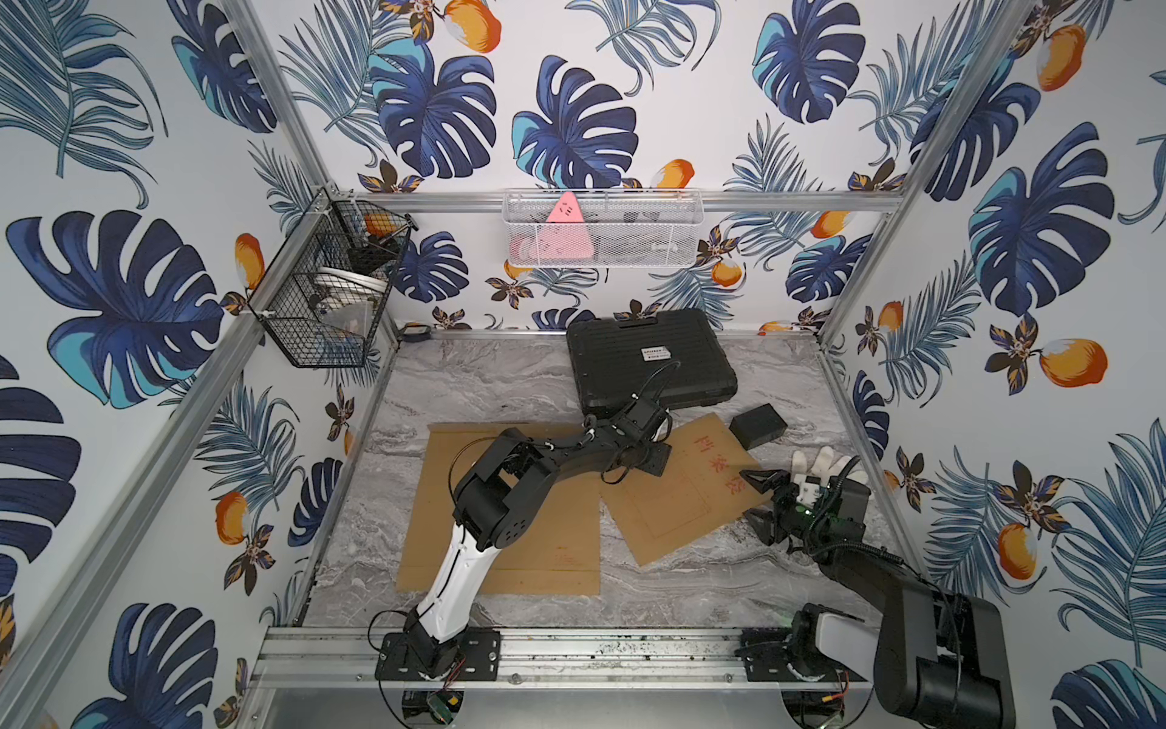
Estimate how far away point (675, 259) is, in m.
0.932
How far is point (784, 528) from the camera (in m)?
0.800
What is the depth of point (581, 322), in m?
1.203
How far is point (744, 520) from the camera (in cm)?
90.8
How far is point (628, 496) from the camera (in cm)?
93.9
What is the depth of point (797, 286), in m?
1.162
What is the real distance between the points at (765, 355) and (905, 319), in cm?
31.8
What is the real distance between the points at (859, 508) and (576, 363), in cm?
65.0
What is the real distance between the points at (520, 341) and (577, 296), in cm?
19.7
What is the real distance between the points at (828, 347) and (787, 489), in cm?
63.4
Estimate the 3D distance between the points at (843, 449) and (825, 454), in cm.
5.1
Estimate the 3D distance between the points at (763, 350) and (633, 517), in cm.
60.4
